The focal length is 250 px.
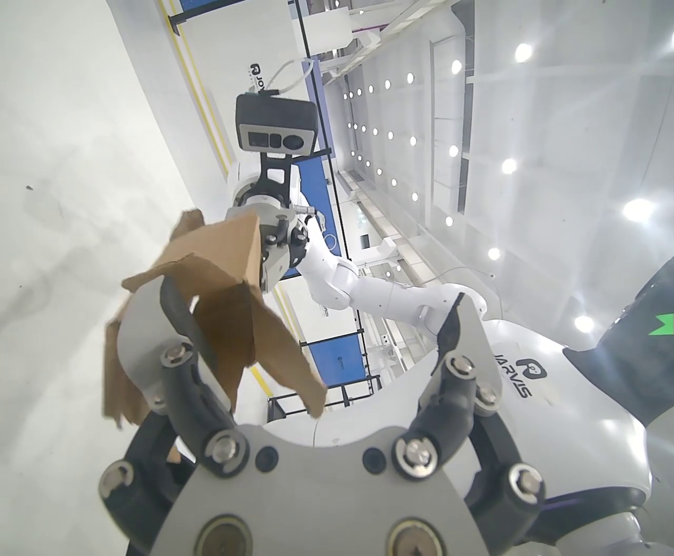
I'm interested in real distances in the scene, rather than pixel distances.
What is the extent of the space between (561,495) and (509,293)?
5.08 metres

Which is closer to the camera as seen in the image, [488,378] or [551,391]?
[488,378]

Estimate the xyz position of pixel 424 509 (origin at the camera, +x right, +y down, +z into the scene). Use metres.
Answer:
(0.020, 0.045, 0.047)

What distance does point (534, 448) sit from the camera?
0.868 ft

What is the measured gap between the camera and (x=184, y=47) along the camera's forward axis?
2.17 m

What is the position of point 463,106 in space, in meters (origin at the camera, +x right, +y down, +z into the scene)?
(2.422, -3.010, 4.117)

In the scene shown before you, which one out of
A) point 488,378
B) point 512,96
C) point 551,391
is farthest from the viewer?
point 512,96

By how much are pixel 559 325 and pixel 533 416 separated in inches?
187.41

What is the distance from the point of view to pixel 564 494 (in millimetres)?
237

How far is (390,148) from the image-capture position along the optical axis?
6436 millimetres

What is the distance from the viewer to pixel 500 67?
3300 mm

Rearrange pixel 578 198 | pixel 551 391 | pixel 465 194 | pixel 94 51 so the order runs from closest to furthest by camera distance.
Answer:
pixel 551 391
pixel 94 51
pixel 578 198
pixel 465 194

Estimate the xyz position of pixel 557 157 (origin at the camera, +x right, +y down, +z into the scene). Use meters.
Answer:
(3.043, -1.607, 3.023)

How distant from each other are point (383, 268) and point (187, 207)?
20.714 ft

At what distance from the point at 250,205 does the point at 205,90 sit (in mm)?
2975

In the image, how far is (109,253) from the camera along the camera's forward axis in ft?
1.09

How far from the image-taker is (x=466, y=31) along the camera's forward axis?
358.0cm

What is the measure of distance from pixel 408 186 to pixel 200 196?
18.351 feet

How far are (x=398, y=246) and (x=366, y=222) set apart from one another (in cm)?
108.7

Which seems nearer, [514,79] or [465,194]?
[514,79]

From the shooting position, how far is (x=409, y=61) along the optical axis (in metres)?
4.89

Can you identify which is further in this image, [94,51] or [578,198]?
[578,198]

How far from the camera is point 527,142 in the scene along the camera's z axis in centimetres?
331.9
